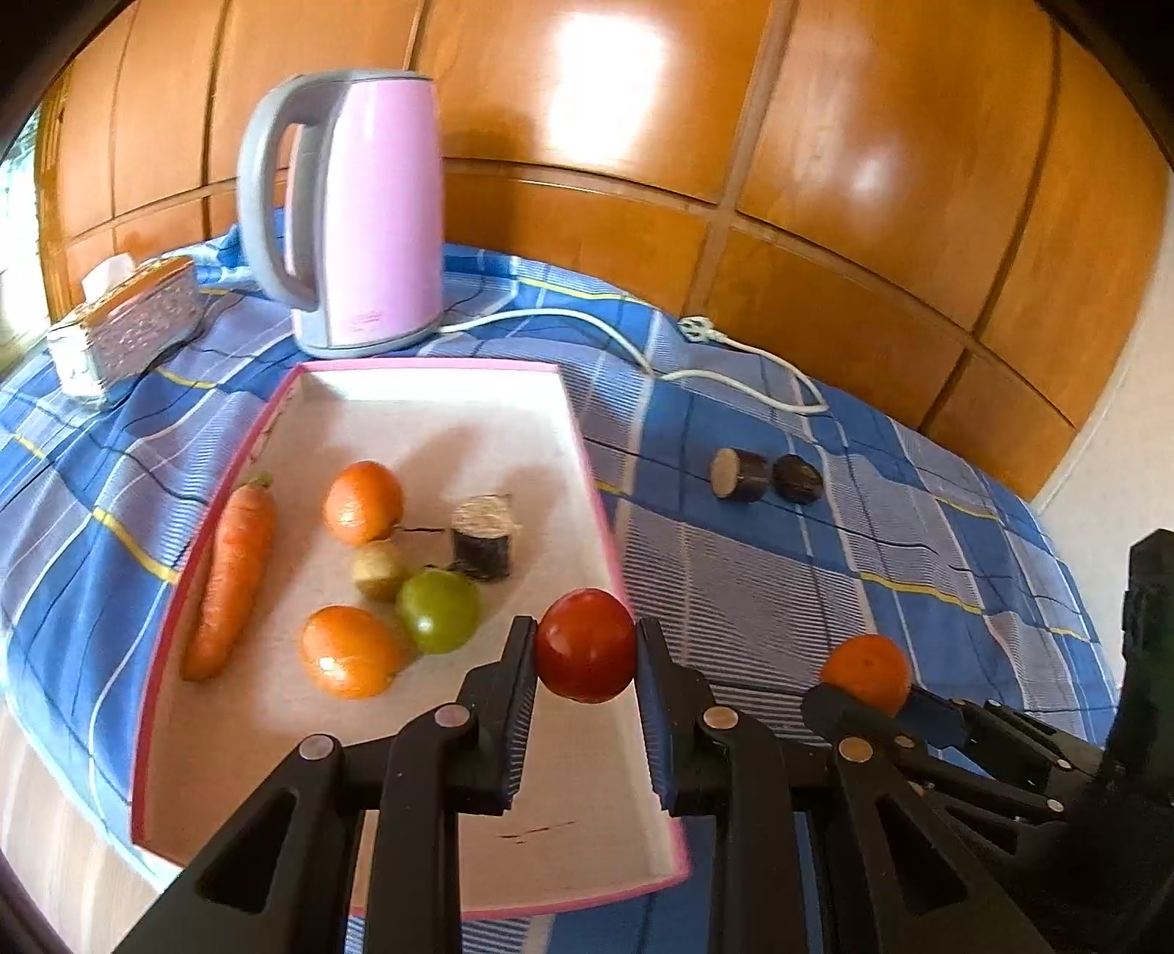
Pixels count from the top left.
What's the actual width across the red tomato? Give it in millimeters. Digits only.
25

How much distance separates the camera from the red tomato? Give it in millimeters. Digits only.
104

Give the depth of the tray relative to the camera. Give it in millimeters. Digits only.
279

